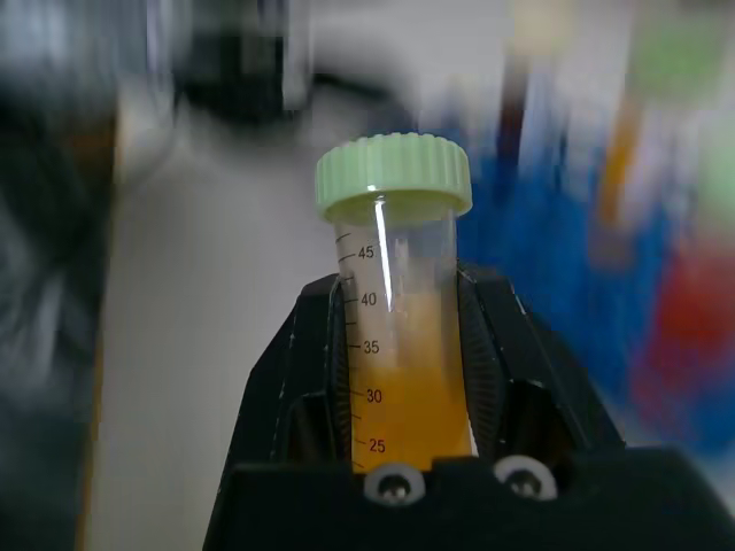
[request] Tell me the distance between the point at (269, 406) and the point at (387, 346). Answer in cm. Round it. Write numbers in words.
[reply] three centimetres
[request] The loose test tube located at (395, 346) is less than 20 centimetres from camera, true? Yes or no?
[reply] yes
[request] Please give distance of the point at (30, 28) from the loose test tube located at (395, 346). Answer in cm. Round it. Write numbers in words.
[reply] twenty-eight centimetres
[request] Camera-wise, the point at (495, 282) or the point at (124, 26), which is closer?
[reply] the point at (495, 282)
